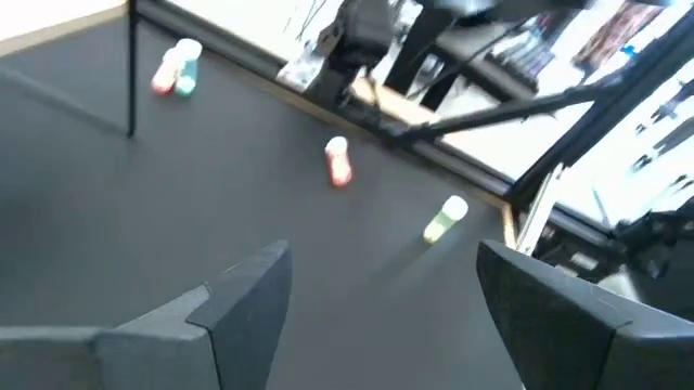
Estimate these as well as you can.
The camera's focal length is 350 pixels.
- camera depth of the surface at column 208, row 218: 35.5 cm
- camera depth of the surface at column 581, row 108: 47.8 cm
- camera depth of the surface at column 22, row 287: 25.5 cm
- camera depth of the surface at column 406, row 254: 42.9 cm
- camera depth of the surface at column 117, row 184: 34.1 cm
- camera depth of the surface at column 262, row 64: 56.1 cm
